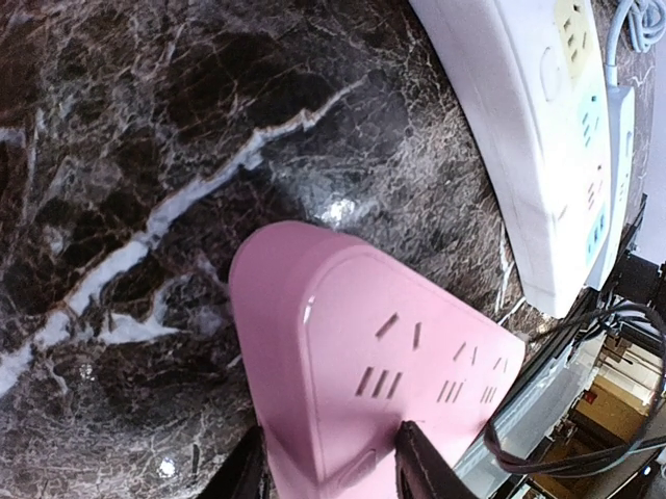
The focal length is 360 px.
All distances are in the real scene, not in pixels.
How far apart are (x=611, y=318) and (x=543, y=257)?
0.444m

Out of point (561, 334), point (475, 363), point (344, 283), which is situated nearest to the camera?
point (344, 283)

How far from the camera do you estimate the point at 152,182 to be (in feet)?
0.229

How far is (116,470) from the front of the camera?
0.088 metres

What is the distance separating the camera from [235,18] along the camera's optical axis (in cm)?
6.5

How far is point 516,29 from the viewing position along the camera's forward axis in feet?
0.232

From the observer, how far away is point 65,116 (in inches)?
2.14

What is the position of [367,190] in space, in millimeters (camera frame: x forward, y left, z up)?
(103, -13, 17)

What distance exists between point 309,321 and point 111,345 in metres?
0.054

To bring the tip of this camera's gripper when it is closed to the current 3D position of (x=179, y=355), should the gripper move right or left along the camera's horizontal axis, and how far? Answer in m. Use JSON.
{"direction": "left", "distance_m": 0.041}

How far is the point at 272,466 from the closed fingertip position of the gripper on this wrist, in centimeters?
2.1

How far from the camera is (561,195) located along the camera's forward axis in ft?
0.379

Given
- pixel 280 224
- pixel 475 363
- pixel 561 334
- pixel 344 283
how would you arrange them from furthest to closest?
pixel 561 334
pixel 475 363
pixel 280 224
pixel 344 283

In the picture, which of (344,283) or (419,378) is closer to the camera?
(344,283)

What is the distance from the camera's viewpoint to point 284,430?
78 mm

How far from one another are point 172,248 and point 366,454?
7.1cm

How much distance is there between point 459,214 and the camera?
131mm

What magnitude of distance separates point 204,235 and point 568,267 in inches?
6.54

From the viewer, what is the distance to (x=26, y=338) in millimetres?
63

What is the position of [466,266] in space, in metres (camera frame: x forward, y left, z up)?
(0.148, -0.062, -0.007)

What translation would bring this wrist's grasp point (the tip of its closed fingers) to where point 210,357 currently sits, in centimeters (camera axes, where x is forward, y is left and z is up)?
(0.1, 3.4, 2.4)

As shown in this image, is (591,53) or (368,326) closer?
(368,326)

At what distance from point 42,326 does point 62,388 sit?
19 mm

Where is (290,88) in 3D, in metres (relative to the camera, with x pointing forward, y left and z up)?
(0.079, 0.008, 0.038)

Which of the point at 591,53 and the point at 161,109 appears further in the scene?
the point at 591,53

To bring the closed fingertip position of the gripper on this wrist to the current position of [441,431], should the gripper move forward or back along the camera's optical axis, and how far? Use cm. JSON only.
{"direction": "forward", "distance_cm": 1.9}
